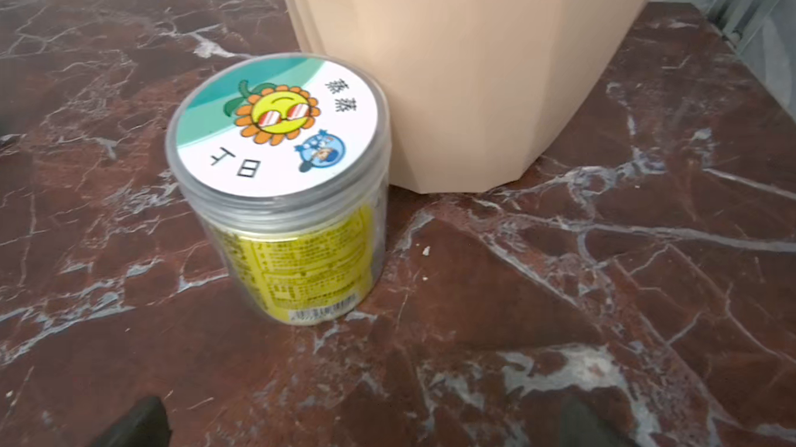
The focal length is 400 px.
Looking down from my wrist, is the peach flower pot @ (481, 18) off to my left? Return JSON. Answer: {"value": false}
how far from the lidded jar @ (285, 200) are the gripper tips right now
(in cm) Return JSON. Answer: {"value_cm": 6.1}
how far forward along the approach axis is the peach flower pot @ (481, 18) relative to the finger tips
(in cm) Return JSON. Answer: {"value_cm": 8.6}
